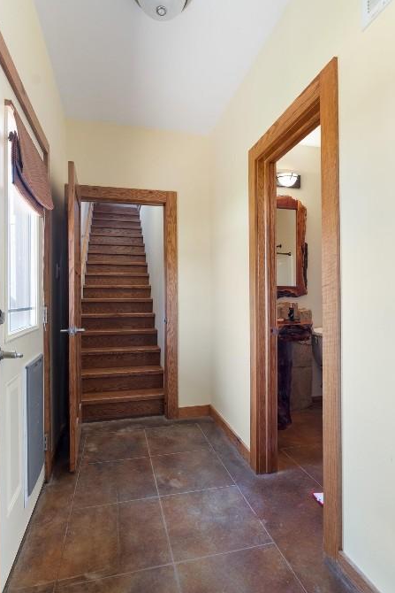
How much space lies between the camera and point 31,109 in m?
1.75

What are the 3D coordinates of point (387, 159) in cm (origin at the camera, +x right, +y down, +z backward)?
(66, -47, -116)

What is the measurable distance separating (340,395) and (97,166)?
2721 mm

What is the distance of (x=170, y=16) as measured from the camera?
1.80m

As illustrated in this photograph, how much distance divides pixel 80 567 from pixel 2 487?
1.67 feet

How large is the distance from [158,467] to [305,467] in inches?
39.1

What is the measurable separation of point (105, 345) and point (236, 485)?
2.24 metres

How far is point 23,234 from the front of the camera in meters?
1.87

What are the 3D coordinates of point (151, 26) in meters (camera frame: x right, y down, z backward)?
(-0.26, -1.56, -1.95)

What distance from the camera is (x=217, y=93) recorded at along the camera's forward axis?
2609mm

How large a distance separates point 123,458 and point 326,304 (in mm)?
1854

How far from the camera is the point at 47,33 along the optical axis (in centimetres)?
202

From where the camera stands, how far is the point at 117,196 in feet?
10.00

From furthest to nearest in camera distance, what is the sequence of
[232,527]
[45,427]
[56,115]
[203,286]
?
[203,286]
[56,115]
[45,427]
[232,527]

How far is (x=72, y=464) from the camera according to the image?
224 cm

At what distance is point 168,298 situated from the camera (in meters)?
3.17

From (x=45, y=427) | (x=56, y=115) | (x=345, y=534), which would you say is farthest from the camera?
(x=56, y=115)

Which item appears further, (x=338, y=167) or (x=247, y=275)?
(x=247, y=275)

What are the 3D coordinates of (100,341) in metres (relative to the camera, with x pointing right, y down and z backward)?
(-1.09, 0.50, -3.79)

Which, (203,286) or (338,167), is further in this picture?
(203,286)

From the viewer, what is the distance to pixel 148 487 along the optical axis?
6.80ft

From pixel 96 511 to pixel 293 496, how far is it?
3.67ft

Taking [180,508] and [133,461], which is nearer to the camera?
[180,508]
